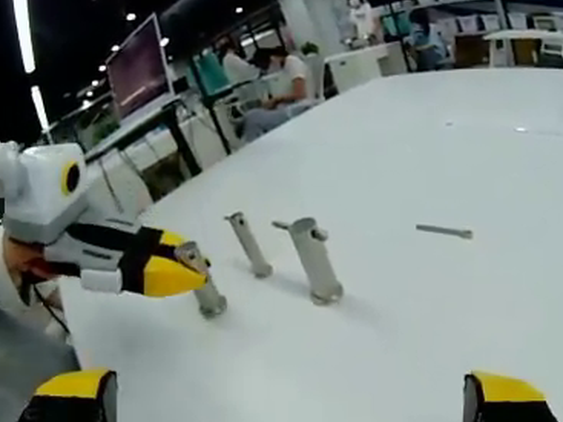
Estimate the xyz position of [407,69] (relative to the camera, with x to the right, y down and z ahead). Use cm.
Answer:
(159.2, -182.2, 365.6)

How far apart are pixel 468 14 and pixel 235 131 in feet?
13.88

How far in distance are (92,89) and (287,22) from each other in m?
3.69

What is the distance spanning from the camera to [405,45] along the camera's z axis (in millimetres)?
3536

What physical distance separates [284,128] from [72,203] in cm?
65.7

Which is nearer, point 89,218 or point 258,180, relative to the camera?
point 89,218

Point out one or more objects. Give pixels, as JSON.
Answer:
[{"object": "loose wire cotter pin", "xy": [444, 230]}]

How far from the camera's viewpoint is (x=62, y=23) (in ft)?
9.14

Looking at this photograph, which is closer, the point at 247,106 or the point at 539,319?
the point at 539,319

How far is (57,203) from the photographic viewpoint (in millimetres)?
203

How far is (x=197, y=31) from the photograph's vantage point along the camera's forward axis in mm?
1823

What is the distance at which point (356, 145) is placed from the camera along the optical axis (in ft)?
1.73

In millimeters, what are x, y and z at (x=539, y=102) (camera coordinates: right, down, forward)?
(490, -219, 450)

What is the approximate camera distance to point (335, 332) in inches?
8.20

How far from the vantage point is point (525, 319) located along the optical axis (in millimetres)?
152

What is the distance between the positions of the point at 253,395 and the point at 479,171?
1.068 ft

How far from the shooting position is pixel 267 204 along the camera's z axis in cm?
43.2

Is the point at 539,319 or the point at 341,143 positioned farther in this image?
the point at 341,143
